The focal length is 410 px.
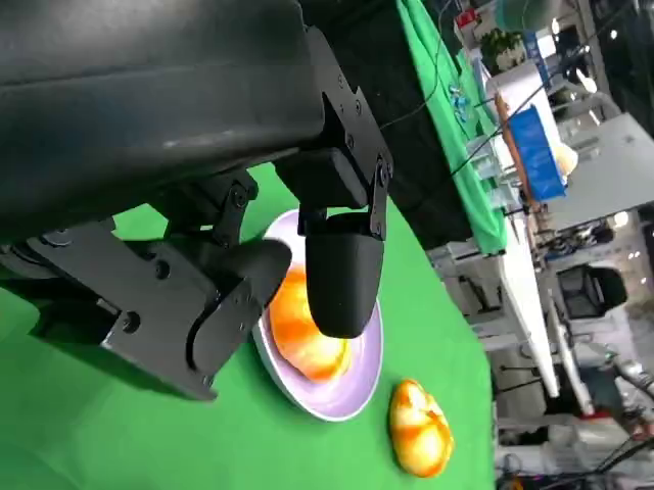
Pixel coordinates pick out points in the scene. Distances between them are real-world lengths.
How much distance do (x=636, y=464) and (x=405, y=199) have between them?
2429 millimetres

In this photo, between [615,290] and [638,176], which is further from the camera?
[615,290]

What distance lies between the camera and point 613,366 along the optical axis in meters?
2.527

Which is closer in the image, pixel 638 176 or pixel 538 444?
pixel 638 176

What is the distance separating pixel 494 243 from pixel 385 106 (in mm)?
462

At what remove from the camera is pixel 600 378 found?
260.9 cm

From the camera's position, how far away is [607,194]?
126.3 centimetres

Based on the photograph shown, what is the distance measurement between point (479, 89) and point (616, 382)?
226.7 centimetres

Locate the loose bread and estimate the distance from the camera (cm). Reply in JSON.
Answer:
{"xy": [419, 442], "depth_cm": 43.1}

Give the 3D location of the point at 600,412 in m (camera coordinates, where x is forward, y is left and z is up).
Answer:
(2.612, -1.758, -1.099)

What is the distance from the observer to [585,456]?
2.433m

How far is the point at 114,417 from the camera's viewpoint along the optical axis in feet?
0.701

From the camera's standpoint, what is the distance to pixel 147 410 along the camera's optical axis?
9.05 inches

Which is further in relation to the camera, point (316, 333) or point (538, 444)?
point (538, 444)

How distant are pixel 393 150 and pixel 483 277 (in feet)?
10.578

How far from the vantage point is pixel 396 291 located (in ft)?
1.912

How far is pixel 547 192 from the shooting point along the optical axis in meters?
1.026

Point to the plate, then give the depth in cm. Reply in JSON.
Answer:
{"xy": [353, 388], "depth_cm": 39.8}

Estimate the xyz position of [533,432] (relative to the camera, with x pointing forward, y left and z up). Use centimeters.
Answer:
(281.2, -142.1, -131.9)
